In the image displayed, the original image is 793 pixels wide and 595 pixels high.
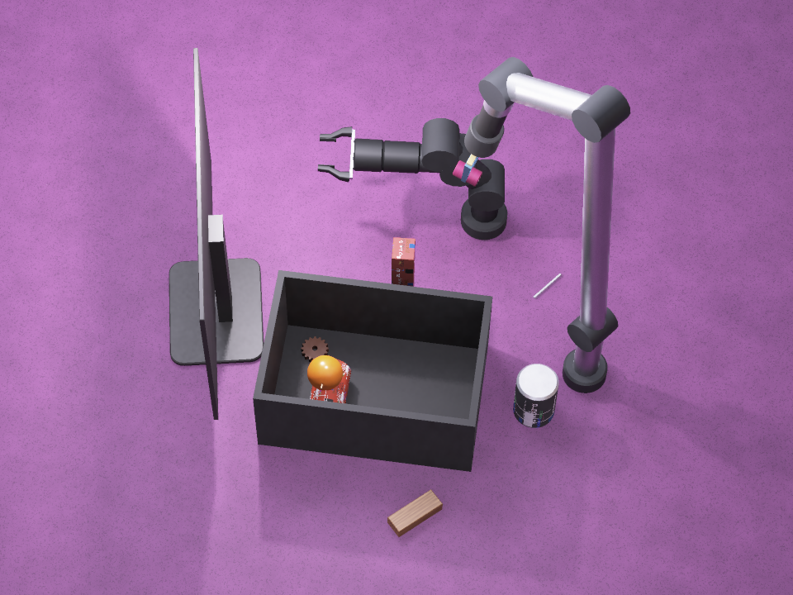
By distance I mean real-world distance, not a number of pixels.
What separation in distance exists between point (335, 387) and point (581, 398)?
0.449 metres

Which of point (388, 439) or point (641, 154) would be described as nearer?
point (388, 439)

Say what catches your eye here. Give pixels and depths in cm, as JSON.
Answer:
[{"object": "monitor", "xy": [217, 282], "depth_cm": 360.1}, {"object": "can", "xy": [535, 395], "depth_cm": 353.2}]

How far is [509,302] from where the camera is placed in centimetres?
375.9

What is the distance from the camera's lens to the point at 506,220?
3827mm

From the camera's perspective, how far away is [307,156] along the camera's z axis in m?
3.925

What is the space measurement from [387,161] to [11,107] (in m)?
0.817

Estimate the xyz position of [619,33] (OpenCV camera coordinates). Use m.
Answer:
(0.448, -0.530, 4.088)

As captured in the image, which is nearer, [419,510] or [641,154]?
[419,510]

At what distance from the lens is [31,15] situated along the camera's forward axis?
13.450 ft

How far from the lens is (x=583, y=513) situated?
3.537m

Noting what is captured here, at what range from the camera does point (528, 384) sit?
3543 mm

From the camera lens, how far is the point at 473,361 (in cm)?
368.9

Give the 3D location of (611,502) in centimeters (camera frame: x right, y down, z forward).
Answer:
(37.5, 35.6, 354.9)

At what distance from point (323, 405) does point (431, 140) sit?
0.524 metres

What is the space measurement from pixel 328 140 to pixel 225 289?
0.331 metres

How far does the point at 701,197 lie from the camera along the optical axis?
3.884 metres
